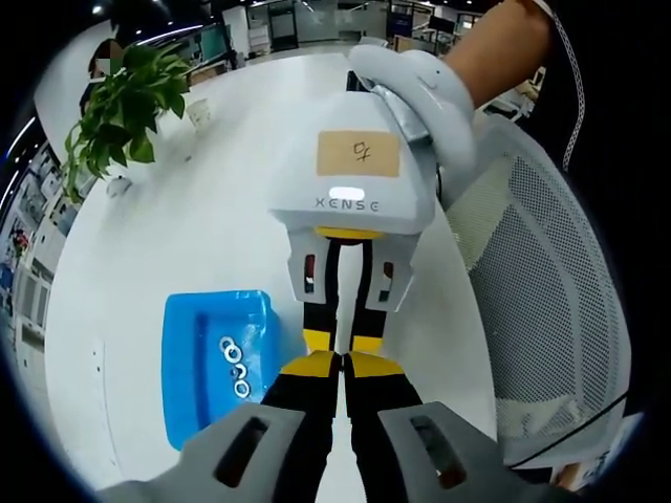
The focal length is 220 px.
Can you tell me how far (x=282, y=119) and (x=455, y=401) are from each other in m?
0.61

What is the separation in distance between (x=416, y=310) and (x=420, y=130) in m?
0.20

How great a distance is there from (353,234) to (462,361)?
0.690ft

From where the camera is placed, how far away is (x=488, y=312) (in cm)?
26.1

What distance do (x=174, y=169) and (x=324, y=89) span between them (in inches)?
19.53

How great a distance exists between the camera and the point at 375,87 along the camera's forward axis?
0.208ft

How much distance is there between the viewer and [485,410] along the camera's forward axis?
0.16 m

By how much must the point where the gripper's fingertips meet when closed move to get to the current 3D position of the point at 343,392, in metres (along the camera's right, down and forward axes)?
(0.000, 0.078, 0.069)

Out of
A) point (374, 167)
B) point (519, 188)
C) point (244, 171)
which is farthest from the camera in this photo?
point (244, 171)

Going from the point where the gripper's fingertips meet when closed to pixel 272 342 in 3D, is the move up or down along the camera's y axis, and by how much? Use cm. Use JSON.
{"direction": "down", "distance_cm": 2.4}

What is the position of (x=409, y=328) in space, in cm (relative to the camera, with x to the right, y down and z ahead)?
(7.3, 8.0, 21.5)

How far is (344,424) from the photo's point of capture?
16.6 cm

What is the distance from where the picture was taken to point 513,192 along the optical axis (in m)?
0.22

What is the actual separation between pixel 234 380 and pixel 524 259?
14.70 inches

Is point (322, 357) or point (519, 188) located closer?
point (322, 357)

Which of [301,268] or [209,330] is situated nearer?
[301,268]

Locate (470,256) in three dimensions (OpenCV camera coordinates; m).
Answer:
(0.200, 0.006, 0.298)

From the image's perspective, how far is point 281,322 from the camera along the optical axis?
222 millimetres

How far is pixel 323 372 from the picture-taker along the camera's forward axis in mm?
84

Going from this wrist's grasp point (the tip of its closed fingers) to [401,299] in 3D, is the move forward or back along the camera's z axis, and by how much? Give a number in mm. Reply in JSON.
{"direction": "forward", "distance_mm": 28}

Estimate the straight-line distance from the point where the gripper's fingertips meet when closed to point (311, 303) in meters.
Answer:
0.05

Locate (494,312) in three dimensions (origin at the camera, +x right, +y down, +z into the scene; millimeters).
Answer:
(220, 86, 251)

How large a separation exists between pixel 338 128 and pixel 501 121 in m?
0.28

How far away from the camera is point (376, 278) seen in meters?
0.14

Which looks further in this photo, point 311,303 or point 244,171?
point 244,171

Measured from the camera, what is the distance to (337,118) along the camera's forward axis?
6.4cm

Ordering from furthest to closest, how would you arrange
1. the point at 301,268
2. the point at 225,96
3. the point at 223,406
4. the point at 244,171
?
the point at 225,96
the point at 244,171
the point at 223,406
the point at 301,268
